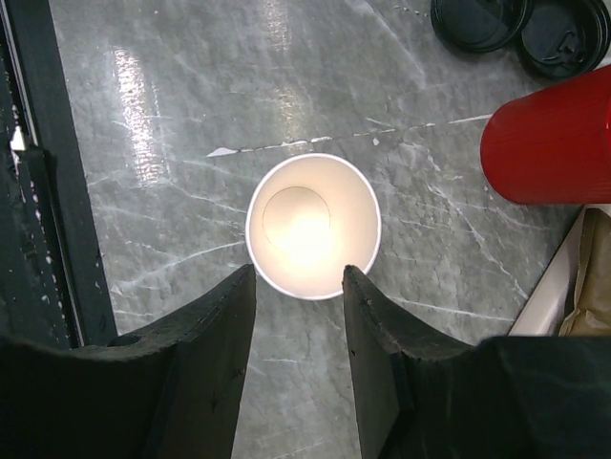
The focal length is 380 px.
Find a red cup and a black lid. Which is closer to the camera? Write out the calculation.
Red cup: at (546, 141), depth ≈ 28.9 cm
Black lid: at (475, 26), depth ≈ 34.4 cm
Comparison: 28.9 < 34.4
Closer: red cup
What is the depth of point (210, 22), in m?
0.320
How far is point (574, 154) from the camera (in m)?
0.266
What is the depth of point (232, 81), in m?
0.326
